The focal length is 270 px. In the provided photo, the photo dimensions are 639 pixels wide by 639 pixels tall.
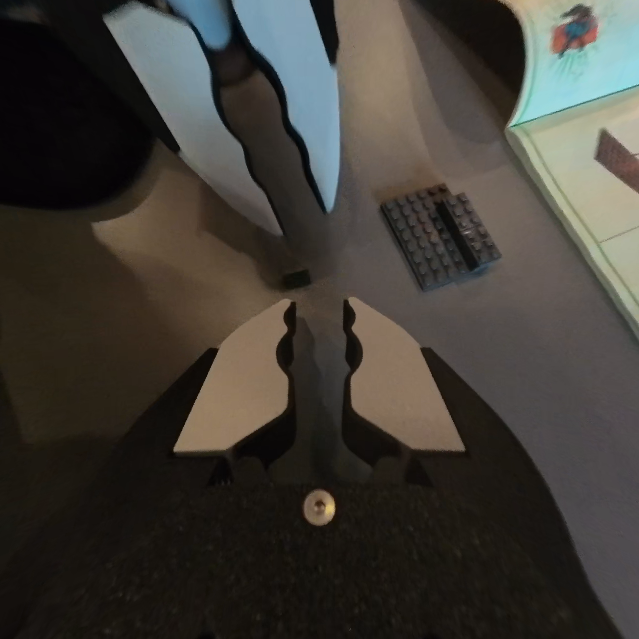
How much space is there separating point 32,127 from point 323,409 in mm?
241

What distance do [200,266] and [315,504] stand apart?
15.2cm

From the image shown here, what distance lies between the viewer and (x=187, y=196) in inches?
6.97

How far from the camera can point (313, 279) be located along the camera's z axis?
167 millimetres

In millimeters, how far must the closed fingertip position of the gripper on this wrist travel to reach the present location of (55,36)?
257

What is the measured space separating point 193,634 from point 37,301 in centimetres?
19.9

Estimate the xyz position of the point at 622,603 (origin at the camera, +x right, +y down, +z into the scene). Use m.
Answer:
(0.149, 0.140, 0.132)

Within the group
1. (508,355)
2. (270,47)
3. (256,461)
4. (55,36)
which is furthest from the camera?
(55,36)

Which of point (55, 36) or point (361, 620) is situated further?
point (55, 36)

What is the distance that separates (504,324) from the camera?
16.4 centimetres

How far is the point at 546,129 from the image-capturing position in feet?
0.627

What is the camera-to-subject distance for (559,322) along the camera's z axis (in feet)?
0.541

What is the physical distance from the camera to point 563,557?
4.7 centimetres

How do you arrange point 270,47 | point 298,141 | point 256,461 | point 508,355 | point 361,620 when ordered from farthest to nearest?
point 508,355, point 298,141, point 270,47, point 256,461, point 361,620

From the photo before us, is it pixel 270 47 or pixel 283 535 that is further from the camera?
pixel 270 47

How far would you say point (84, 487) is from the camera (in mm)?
136

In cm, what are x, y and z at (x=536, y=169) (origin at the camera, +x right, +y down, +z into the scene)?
(15.0, -10.3, 18.4)

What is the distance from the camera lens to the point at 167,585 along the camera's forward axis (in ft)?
0.134

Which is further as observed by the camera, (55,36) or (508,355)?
(55,36)

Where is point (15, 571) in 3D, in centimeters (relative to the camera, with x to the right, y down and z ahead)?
(-14.4, 12.0, 12.7)

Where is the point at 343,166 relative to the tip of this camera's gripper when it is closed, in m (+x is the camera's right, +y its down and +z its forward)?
(0.017, -0.098, 0.043)

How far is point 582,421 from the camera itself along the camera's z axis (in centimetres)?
15.2

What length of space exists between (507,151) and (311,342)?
0.198 metres

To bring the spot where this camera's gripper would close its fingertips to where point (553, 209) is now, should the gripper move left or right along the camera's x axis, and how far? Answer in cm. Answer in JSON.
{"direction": "right", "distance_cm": 15.9}

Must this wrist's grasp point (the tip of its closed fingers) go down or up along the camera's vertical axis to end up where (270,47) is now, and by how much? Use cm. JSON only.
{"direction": "up", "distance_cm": 9.3}

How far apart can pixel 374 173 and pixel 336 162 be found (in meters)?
0.071

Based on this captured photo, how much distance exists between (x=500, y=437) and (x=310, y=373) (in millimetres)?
101
